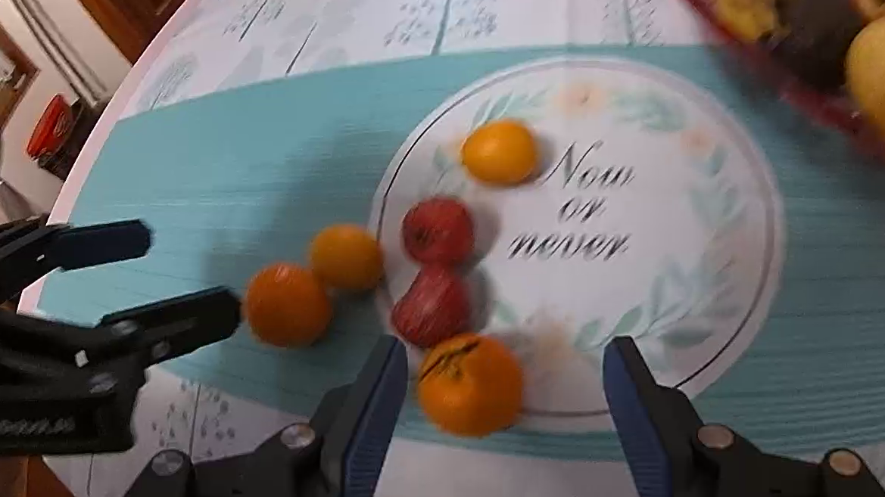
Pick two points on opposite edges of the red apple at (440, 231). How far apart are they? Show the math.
Physical size: about 3.1 cm
Edge pixels: (402, 231), (473, 231)
Size in the image = 473 - 402 = 71 px
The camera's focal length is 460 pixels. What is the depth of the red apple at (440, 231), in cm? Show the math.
Depth = focal length * physical size / size in the image = 460 * 3.1 / 71 = 20.1 cm
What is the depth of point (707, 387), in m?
0.165
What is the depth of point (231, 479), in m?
0.064
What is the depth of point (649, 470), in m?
0.078
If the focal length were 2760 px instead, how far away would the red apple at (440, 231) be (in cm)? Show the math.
Depth = focal length * physical size / size in the image = 2760 * 3.1 / 71 = 120.5 cm
